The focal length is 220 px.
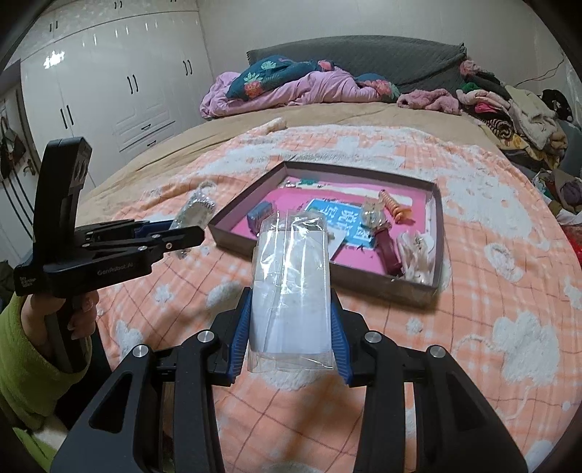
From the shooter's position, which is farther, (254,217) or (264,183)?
(264,183)

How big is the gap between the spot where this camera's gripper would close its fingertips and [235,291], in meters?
0.147

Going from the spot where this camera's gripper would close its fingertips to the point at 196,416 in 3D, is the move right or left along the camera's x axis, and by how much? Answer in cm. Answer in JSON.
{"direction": "left", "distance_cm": 2.5}

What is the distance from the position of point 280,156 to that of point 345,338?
0.529 metres

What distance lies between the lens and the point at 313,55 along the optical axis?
1.541 m

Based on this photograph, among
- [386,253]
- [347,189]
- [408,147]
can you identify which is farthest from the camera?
[408,147]

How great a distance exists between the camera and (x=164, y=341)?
0.721ft

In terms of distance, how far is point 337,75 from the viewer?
119.1 centimetres

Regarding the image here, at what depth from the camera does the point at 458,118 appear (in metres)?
0.850

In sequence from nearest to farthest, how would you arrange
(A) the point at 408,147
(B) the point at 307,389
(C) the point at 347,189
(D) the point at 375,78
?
(B) the point at 307,389 → (C) the point at 347,189 → (A) the point at 408,147 → (D) the point at 375,78

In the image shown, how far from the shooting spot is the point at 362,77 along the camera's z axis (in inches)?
46.94

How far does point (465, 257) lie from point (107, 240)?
0.414 metres

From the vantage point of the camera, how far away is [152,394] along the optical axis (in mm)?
48

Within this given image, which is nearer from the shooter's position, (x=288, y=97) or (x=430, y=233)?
(x=430, y=233)

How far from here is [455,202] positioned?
12.62 inches

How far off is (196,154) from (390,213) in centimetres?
74.6

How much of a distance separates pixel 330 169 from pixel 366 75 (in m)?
1.341

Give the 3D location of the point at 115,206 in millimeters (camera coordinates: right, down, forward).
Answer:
(-573, -106, 564)

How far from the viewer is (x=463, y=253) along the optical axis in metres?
0.233

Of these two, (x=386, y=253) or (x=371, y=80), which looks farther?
(x=371, y=80)

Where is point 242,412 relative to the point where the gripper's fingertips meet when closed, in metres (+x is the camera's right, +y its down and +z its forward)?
(-0.044, 0.122, 0.025)

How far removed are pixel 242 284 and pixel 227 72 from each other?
1940mm

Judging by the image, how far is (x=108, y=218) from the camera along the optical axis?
504 mm

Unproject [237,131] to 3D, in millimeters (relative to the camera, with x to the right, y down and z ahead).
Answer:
(-244, -502, 945)

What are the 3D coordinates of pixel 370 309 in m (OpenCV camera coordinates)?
(0.085, 0.074, 0.216)

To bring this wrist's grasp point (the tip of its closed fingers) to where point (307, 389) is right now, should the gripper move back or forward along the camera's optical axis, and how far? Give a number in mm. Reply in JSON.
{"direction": "forward", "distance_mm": 39}

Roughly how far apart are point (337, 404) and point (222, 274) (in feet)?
0.679
